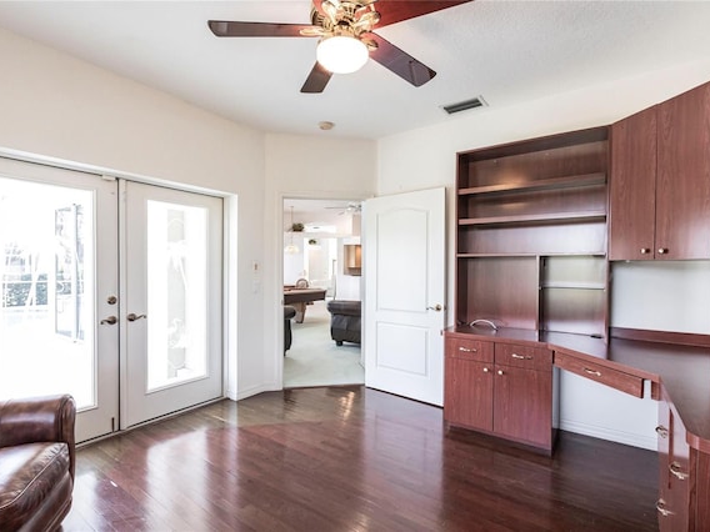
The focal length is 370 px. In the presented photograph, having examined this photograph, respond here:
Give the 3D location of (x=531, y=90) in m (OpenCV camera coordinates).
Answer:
(1.39, -1.38, 2.93)

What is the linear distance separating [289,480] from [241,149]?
287 centimetres

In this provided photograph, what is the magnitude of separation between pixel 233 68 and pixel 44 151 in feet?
4.30

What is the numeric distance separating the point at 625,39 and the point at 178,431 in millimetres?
4120

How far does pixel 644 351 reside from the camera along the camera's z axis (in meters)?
2.34

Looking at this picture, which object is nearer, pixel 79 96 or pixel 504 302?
pixel 79 96

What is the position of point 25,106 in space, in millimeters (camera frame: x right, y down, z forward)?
(-2001, -968, 2255)

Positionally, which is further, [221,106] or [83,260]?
[221,106]

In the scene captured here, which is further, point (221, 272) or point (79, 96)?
point (221, 272)

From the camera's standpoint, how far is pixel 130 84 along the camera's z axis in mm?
2773

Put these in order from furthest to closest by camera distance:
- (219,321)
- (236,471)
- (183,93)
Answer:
(219,321) > (183,93) > (236,471)

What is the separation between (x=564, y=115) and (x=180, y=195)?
3.28m

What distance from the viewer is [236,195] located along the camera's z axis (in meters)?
3.57

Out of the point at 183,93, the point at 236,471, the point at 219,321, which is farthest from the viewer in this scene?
the point at 219,321

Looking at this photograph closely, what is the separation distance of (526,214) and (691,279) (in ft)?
3.81

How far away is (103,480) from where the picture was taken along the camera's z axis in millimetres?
2264

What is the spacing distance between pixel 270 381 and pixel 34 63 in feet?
10.3

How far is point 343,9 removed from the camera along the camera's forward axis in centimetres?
160

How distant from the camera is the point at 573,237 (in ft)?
9.68

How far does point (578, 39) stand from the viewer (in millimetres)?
2262

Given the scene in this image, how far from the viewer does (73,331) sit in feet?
8.74

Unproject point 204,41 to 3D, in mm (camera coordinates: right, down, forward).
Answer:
(-919, -1369, 2268)

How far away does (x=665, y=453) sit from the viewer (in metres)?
1.62
